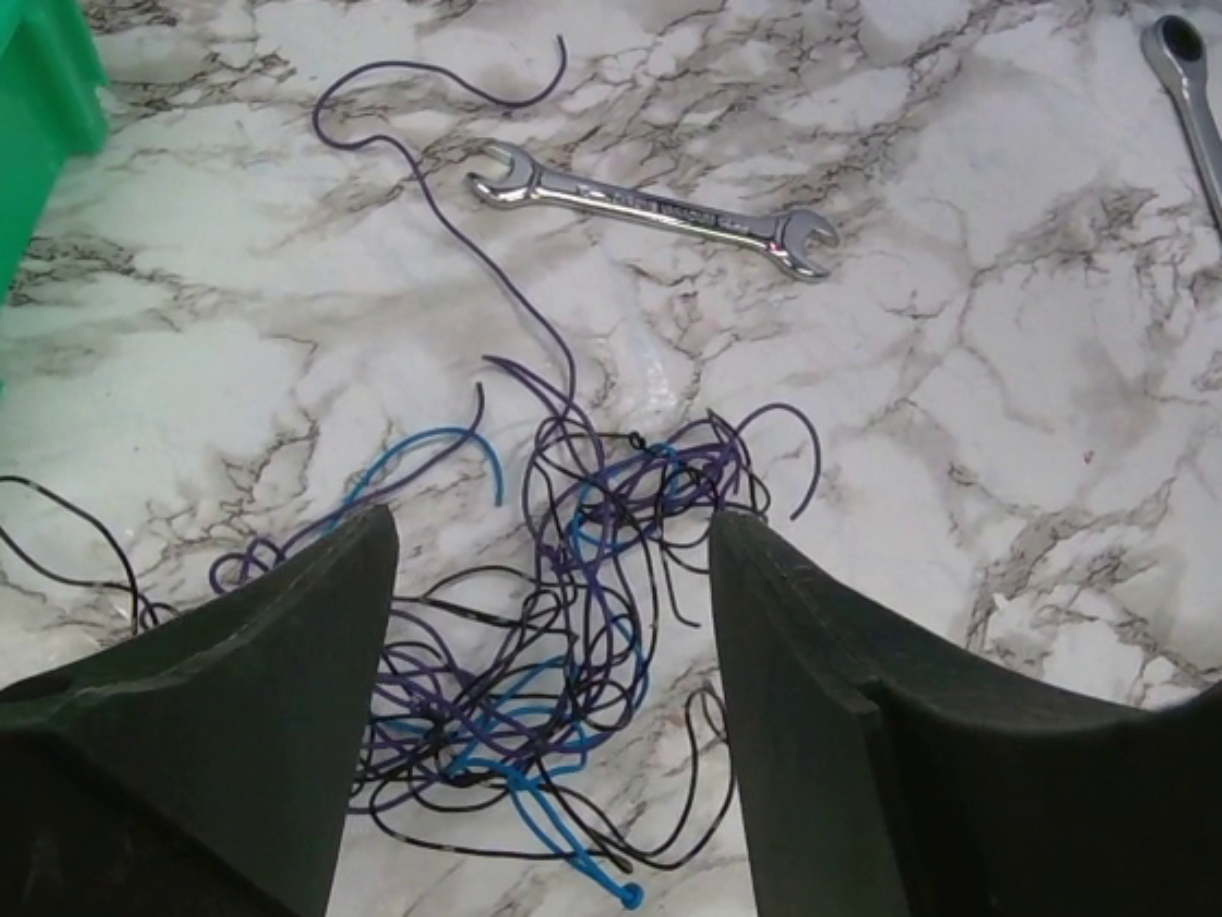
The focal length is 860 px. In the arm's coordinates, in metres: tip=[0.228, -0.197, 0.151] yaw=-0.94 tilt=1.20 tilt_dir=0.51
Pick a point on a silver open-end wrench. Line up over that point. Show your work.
Silver open-end wrench: at (780, 236)
Going straight down, the gripper lands at: (453, 607)
Error right in the picture ≈ 0.122 m
Error up in the picture ≈ 0.148 m
Picture right, in the arm's axes = (cos(yaw), sin(yaw)) = (cos(-0.94), sin(-0.94)) = (0.590, -0.808)
Picture up, in the arm's axes = (-sin(yaw), cos(yaw)) = (0.808, 0.590)
Move = error right * picture right + error up * picture up = 0.122 * (0.590, -0.808) + 0.148 * (0.808, 0.590) = (0.192, -0.011) m
Goal = tip + move = (0.228, -0.197) + (0.192, -0.011) = (0.420, -0.208) m
Distance to move = sqrt(0.192^2 + (-0.011)^2) = 0.192 m
Lined up before moving (within 0.02 m)? 0.192 >= 0.02, so no
